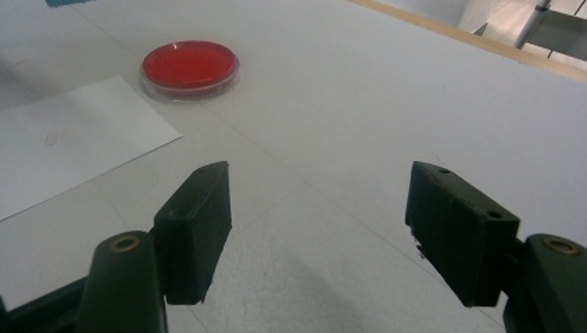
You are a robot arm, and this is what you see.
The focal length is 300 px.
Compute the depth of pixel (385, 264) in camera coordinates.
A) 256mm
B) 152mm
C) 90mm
B) 152mm
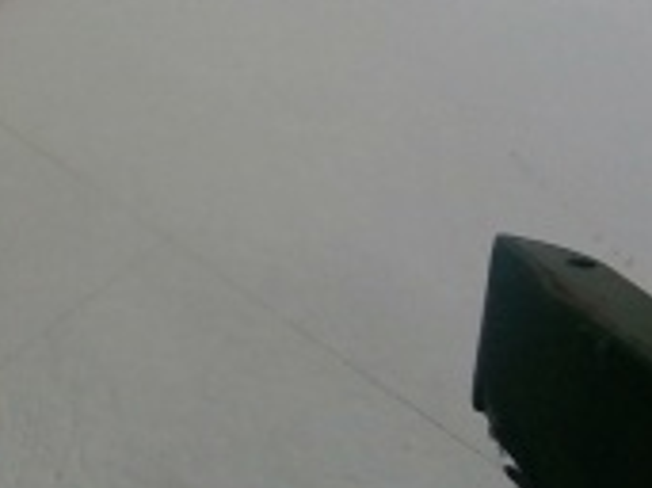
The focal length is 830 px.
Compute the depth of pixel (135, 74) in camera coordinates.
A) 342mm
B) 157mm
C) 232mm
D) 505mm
C) 232mm
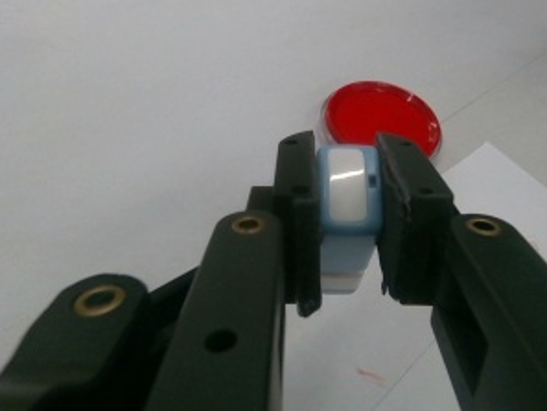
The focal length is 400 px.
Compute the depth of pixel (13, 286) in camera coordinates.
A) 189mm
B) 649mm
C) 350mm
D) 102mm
A) 189mm
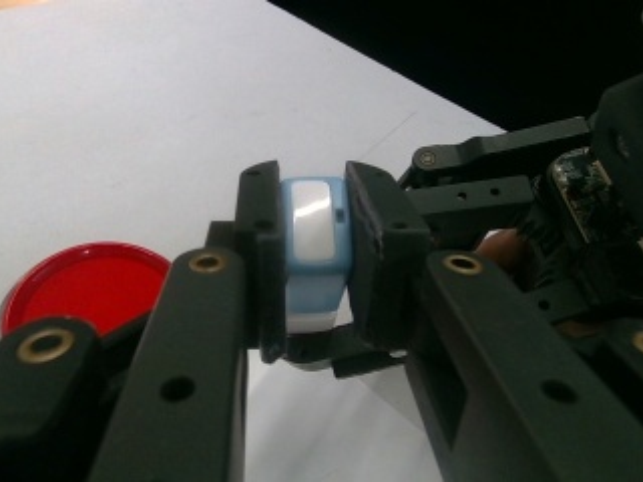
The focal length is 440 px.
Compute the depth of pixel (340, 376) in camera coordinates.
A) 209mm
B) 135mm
B) 135mm
